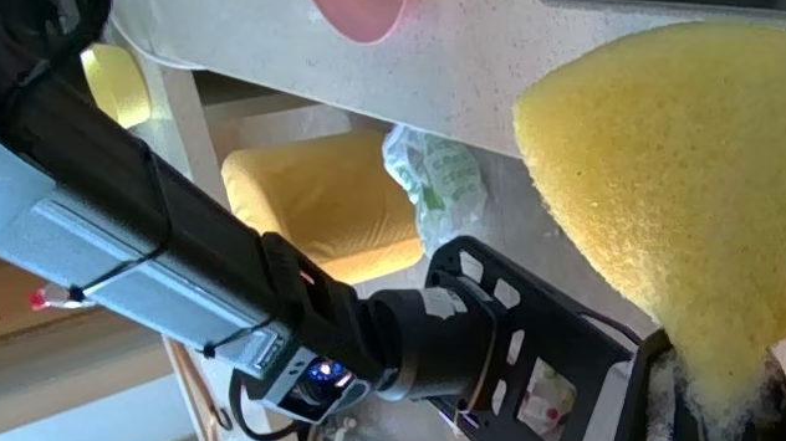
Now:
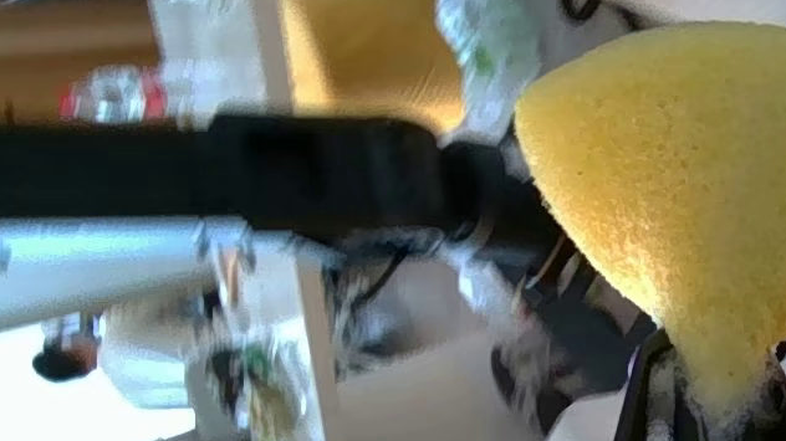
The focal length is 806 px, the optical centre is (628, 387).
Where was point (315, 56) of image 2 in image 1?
[271, 218]
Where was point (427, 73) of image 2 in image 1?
[380, 220]
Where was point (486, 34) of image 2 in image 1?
[432, 174]
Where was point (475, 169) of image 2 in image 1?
[397, 316]
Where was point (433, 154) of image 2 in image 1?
[353, 307]
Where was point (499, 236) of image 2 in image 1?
[425, 375]
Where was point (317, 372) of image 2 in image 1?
out of view
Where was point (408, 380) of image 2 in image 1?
out of view
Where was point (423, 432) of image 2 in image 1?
out of view
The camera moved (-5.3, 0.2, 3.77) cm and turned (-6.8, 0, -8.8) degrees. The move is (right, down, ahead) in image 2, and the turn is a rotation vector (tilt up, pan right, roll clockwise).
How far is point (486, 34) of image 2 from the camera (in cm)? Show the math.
Match in image 1: (432, 174)
Lens distortion: small
With the camera's turn undone = (432, 174) rotated by (6.8, 0, 8.8) degrees = (468, 39)
Parallax in x = 468 - 486 = -18 px
Pixels from centre = 468 - 628 = -160 px
Depth = (focal length × move right - pixels from centre × move ahead) / parallax = (806 × (-5.3) - (-160) × 3.77) / (-18) = (-4271.8 - (-603.2)) / (-18) = -3668.6 / (-18) = 203.8 cm
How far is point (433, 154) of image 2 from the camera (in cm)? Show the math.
Match in image 1: (353, 307)
Lens distortion: small
With the camera's turn undone = (353, 307) rotated by (6.8, 0, 8.8) degrees = (370, 167)
Parallax in x = 370 - 433 = -63 px
Pixels from centre = 370 - 628 = -258 px
Depth = (focal length × move right - pixels from centre × move ahead) / parallax = (806 × (-5.3) - (-258) × 3.77) / (-63) = (-4271.8 - (-972.66)) / (-63) = -3299.14 / (-63) = 52.4 cm
